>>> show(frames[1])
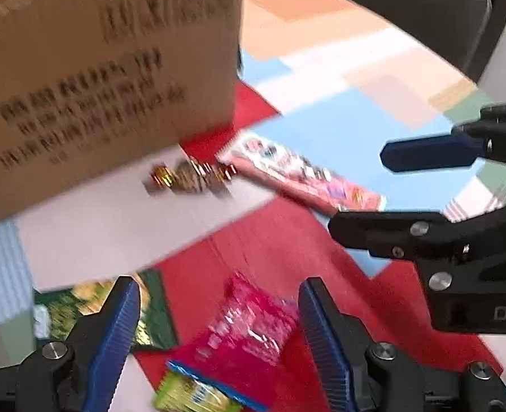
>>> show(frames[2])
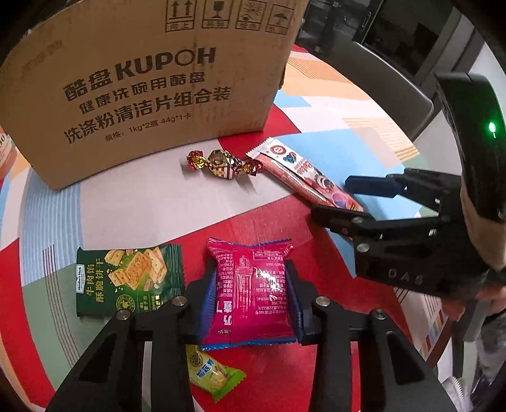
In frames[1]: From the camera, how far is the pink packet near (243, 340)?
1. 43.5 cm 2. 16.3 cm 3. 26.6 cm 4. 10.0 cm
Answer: 2. 16.3 cm
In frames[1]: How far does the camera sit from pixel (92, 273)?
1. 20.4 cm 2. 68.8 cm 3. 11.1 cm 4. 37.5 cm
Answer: 1. 20.4 cm
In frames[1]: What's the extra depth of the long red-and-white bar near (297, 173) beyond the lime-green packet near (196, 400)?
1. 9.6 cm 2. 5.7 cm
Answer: 1. 9.6 cm
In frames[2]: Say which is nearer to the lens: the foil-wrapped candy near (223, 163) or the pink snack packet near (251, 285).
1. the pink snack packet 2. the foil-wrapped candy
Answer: 1. the pink snack packet
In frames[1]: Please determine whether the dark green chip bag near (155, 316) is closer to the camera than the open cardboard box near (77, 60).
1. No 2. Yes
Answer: 1. No
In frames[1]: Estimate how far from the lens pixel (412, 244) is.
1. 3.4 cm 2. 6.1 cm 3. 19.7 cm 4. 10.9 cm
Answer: 4. 10.9 cm
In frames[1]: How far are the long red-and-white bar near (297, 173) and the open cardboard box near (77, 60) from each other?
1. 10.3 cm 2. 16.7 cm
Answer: 2. 16.7 cm
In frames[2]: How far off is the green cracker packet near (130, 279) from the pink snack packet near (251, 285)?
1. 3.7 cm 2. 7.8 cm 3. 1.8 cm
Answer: 2. 7.8 cm
